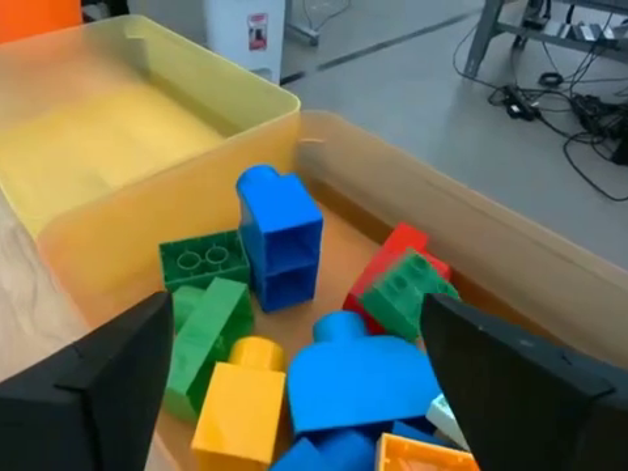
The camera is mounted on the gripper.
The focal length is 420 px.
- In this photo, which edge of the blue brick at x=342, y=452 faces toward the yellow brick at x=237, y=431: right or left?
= left
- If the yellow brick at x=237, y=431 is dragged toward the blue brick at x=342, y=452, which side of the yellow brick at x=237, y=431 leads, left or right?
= right
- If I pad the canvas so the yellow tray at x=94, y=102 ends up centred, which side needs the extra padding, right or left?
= left
